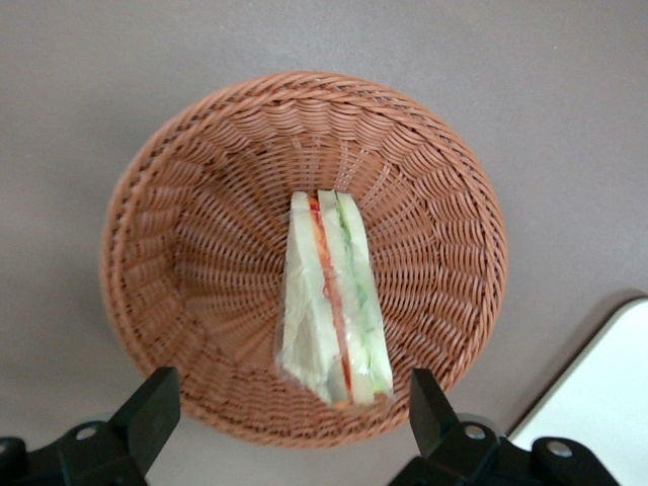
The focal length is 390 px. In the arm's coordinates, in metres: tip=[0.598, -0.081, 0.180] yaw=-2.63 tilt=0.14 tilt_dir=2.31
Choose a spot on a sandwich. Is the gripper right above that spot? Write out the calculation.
Sandwich: pixel (334, 300)
Where the gripper would land: (302, 286)
Offset right in the picture ≈ 0.020 m
Offset up in the picture ≈ -0.005 m
Picture right, in the arm's axes = (cos(yaw), sin(yaw)) = (cos(-2.63), sin(-2.63)) = (-0.872, -0.490)
Picture up, in the arm's axes = (-sin(yaw), cos(yaw)) = (0.490, -0.872)
Move = offset right × picture right + offset up × picture up = 0.020 × (-0.872, -0.490) + (-0.005) × (0.490, -0.872) = (-0.020, -0.005) m
New position = tip + move = (0.598, -0.081) + (-0.020, -0.005) = (0.578, -0.086) m
Distance to move = √((-0.020)² + (-0.005)²) = 0.021 m
Lined up (within 0.02 m)? 0.021 ≥ 0.02, so no
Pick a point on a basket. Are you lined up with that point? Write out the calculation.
Basket: pixel (182, 233)
Where the gripper would land: (302, 286)
Offset right in the picture ≈ -0.098 m
Offset up in the picture ≈ 0.018 m
Picture right, in the arm's axes = (cos(yaw), sin(yaw)) = (cos(-2.63), sin(-2.63)) = (-0.872, -0.490)
Picture up, in the arm's axes = (-sin(yaw), cos(yaw)) = (0.490, -0.872)
Move = offset right × picture right + offset up × picture up = -0.098 × (-0.872, -0.490) + 0.018 × (0.490, -0.872) = (0.094, 0.032) m
New position = tip + move = (0.598, -0.081) + (0.094, 0.032) = (0.692, -0.049) m
Distance to move = √(0.094² + 0.032²) = 0.099 m
Lined up (within 0.02 m)? 0.099 ≥ 0.02, so no
